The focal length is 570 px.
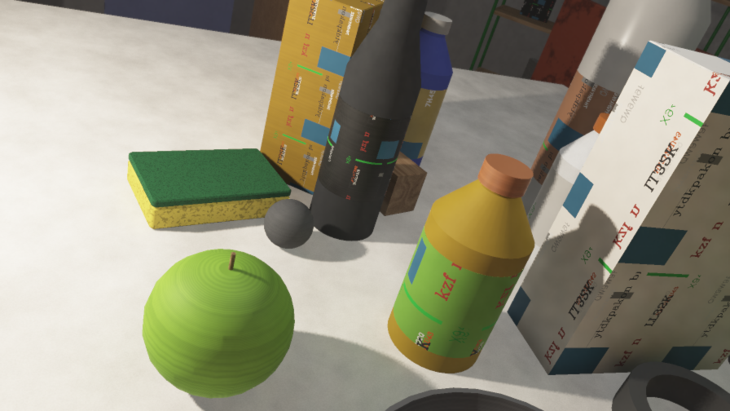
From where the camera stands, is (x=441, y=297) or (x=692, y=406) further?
(x=692, y=406)

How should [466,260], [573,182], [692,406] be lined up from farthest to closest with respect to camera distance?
[573,182]
[692,406]
[466,260]

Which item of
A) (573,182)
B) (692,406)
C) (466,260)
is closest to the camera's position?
(466,260)

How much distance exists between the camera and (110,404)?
0.299 meters

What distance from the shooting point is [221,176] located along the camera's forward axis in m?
0.468

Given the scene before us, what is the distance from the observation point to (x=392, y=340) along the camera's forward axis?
396mm

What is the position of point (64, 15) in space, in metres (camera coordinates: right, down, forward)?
(-0.395, -0.249, 0.752)

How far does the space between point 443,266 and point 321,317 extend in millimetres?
101

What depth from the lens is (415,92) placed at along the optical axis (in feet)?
1.412

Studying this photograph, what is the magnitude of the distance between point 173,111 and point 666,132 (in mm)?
468

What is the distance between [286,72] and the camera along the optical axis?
1.608ft

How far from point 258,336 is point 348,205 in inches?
7.69

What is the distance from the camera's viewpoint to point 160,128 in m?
0.565

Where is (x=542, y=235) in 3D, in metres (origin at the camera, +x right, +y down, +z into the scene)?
(0.165, 0.028, 0.531)

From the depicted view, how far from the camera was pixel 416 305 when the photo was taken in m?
0.371

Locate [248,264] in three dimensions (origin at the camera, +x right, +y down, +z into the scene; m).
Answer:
(-0.063, 0.032, 0.308)

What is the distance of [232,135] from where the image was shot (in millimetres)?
592

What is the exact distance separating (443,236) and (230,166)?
221 mm

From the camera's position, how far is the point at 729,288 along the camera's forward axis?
40.7 cm

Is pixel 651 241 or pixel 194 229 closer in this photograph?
pixel 651 241

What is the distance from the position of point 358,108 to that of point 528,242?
0.163 m

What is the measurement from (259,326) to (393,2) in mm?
245
